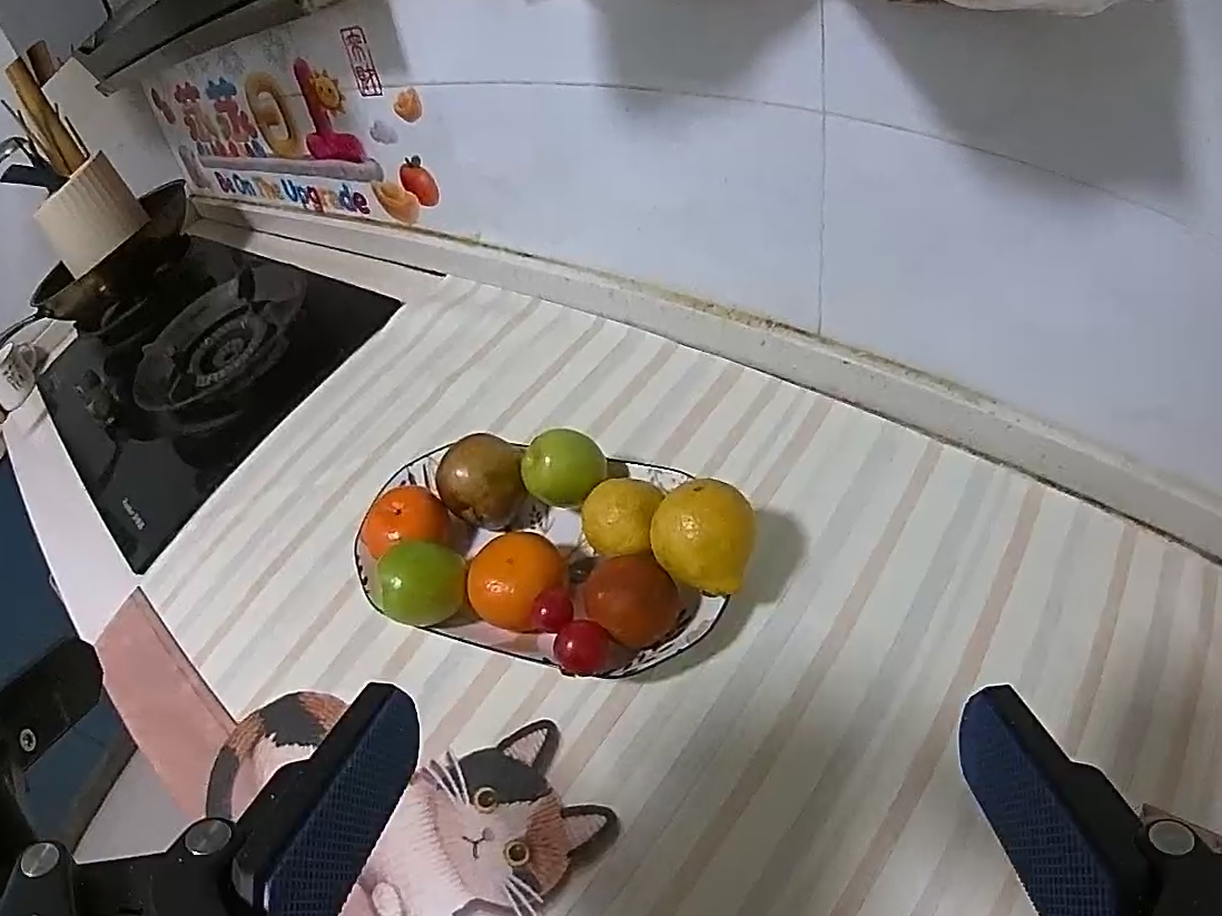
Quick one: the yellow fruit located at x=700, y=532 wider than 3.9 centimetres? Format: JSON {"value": true}
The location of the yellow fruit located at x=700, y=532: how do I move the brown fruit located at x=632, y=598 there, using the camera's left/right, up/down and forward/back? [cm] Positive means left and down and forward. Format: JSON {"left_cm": -3.8, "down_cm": -3.7, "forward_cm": -0.3}
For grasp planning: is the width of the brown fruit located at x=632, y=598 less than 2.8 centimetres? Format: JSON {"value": false}
